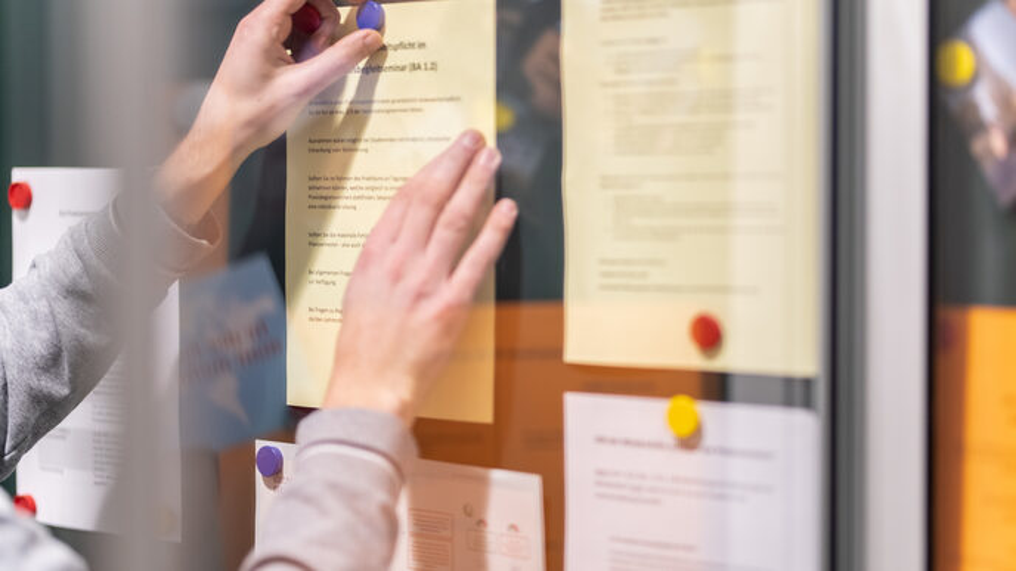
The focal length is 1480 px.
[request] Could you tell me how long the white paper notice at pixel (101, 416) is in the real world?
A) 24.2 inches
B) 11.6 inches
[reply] B
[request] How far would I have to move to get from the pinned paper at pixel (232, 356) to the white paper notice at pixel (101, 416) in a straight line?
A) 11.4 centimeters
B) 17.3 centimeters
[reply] B
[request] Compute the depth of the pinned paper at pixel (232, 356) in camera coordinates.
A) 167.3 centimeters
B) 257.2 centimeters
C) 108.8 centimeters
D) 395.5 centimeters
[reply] C
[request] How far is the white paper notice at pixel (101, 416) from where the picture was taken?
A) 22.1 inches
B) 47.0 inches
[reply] B
